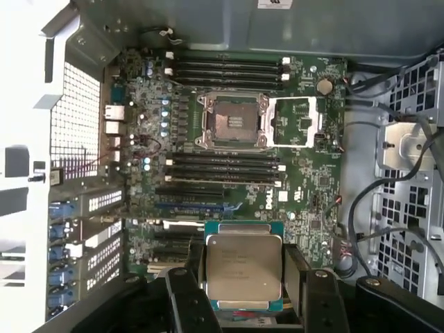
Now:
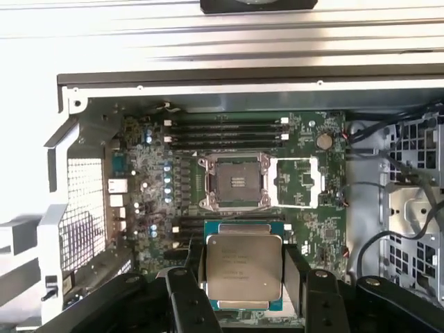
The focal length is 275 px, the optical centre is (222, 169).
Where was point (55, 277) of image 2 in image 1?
[43, 163]
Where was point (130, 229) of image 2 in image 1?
[123, 162]
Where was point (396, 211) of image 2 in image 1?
[391, 145]
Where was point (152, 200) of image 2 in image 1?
[148, 134]
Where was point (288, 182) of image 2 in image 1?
[286, 125]
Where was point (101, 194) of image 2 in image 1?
[97, 117]
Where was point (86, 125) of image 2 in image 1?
[87, 23]
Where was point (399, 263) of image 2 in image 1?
[391, 214]
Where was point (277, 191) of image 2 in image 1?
[273, 133]
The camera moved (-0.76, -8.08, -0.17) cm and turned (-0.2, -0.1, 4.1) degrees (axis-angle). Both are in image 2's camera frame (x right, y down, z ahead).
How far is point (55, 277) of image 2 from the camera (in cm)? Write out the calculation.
In image 1: (43, 163)
Lens distortion: small
Without the rotation = (43, 163) rotated by (0.2, 0.1, -4.1) degrees = (44, 175)
Shift in y = 175 - 277 = -102 px
Pixels from centre = 175 - 169 = 6 px
Depth = (focal length * move down - pixels from centre * move ahead) / shift = (275 * (-8.08) - 6 * (-0.17)) / (-102) = (-2222 - (-1.02)) / (-102) = -2220.98 / (-102) = 21.8 cm
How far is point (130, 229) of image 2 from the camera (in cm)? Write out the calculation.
In image 1: (123, 162)
Lens distortion: small
Without the rotation = (123, 162) rotated by (0.2, 0.1, -4.1) degrees = (123, 168)
Shift in y = 168 - 229 = -61 px
Pixels from centre = 168 - 169 = -1 px
Depth = (focal length * move down - pixels from centre * move ahead) / shift = (275 * (-8.08) - (-1) * (-0.17)) / (-61) = (-2222 - 0.17) / (-61) = -2222.17 / (-61) = 36.4 cm
